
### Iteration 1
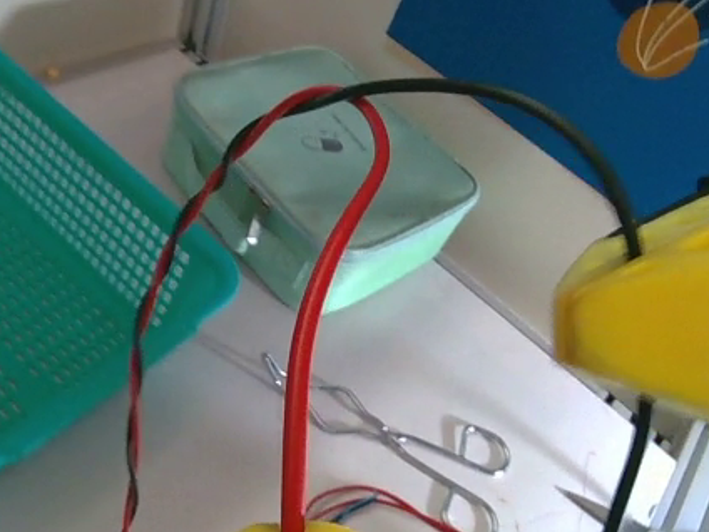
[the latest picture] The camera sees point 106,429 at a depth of 448 millimeters.

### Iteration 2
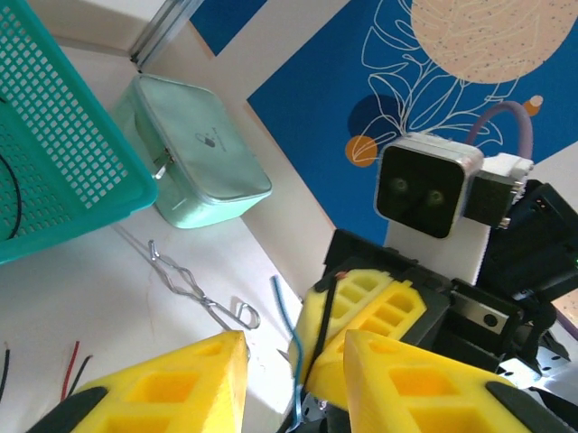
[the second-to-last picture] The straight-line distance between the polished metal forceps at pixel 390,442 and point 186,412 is 167 millimeters.
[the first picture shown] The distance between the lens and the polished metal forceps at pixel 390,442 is 531 millimeters.
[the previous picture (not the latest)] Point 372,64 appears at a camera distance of 745 millimeters.
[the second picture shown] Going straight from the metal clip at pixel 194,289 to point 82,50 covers 486 millimeters.
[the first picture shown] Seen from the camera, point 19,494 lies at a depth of 396 millimeters.
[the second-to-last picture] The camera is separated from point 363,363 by 578 millimeters.
